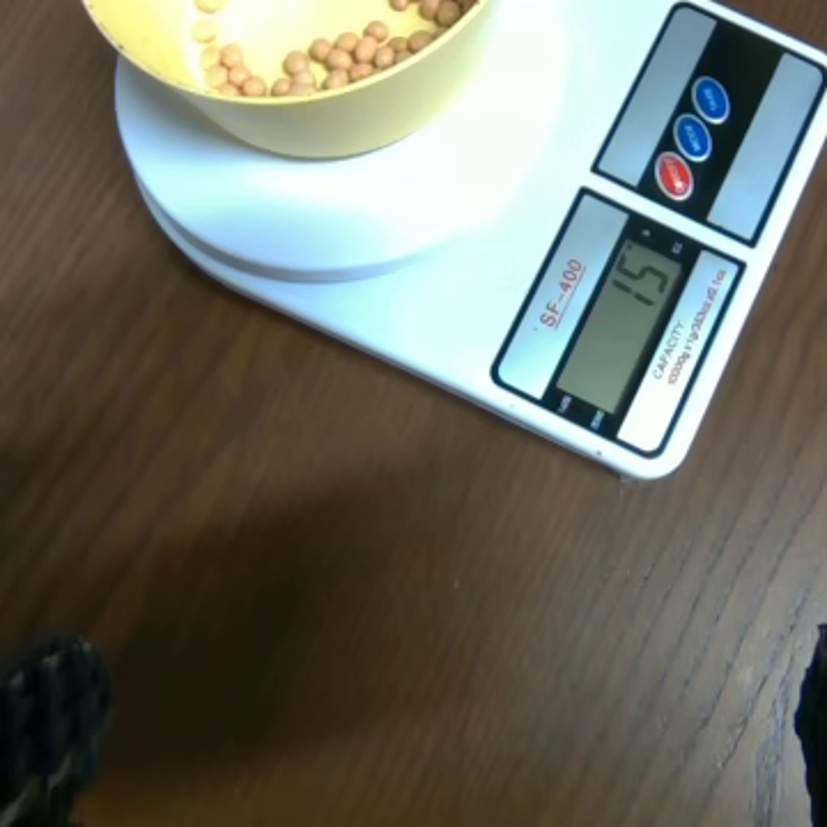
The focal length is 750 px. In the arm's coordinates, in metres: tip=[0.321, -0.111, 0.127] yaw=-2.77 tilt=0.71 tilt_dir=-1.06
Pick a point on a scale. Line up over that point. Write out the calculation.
Scale: at (529, 251)
Spot straight below the gripper: (508, 634)
Gap right in the image ≈ 0.007 m
Gap up in the image ≈ 0.112 m
Image right, in the arm's axes = (cos(yaw), sin(yaw)) = (cos(-2.77), sin(-2.77)) = (-0.932, -0.363)
Image up, in the arm's axes = (-sin(yaw), cos(yaw)) = (0.363, -0.932)
Move = gap right × image right + gap up × image up = 0.007 × (-0.932, -0.363) + 0.112 × (0.363, -0.932) = (0.034, -0.107) m
New position = tip + move = (0.321, -0.111) + (0.034, -0.107) = (0.355, -0.218) m
Length of the move = √(0.034² + (-0.107)²) = 0.112 m
Lined up before moving (within 0.02 m)? 0.112 ≥ 0.02, so no
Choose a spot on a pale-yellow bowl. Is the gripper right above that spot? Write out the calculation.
Pale-yellow bowl: at (334, 125)
Spot straight below the gripper: (508, 634)
Gap right in the image ≈ -0.041 m
Gap up in the image ≈ 0.129 m
Image right, in the arm's axes = (cos(yaw), sin(yaw)) = (cos(-2.77), sin(-2.77)) = (-0.932, -0.363)
Image up, in the arm's axes = (-sin(yaw), cos(yaw)) = (0.363, -0.932)
Move = gap right × image right + gap up × image up = -0.041 × (-0.932, -0.363) + 0.129 × (0.363, -0.932) = (0.085, -0.105) m
New position = tip + move = (0.321, -0.111) + (0.085, -0.105) = (0.406, -0.216) m
Length of the move = √(0.085² + (-0.105)²) = 0.135 m
Lined up (within 0.02 m)? 0.135 ≥ 0.02, so no
